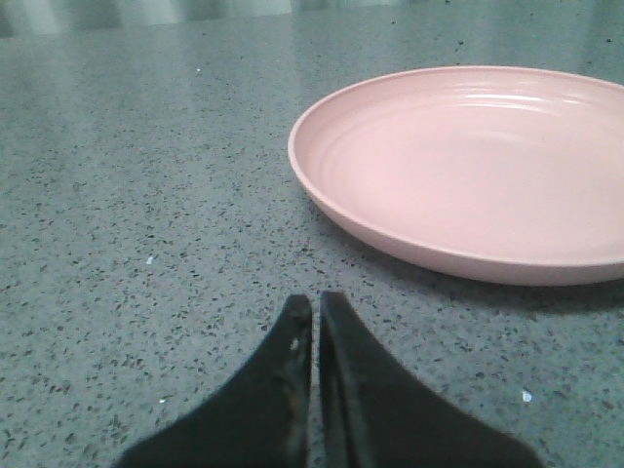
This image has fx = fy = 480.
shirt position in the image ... not in view
additional distance the pink plate located at (478, 171) beyond pixel (259, 247) (centimetres) ... 3.8
line length pixel (144, 350) to pixel (89, 216) (centimetres) ... 10.5
